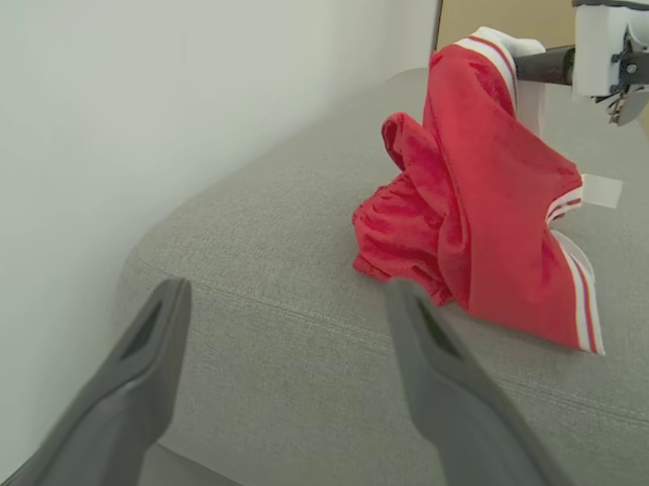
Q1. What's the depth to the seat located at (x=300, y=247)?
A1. 430 mm

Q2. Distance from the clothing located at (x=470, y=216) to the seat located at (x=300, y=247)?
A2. 162 mm

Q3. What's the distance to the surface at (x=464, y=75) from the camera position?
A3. 318 mm

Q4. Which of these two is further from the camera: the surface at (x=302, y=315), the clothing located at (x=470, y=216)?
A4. The surface at (x=302, y=315)

